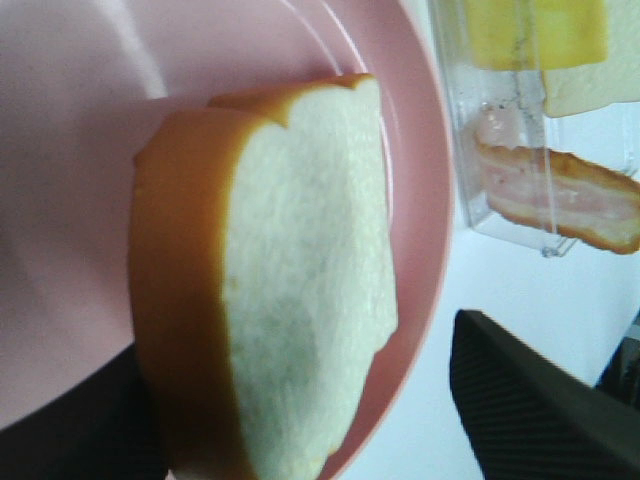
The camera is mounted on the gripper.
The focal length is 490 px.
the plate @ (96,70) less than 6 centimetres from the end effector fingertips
no
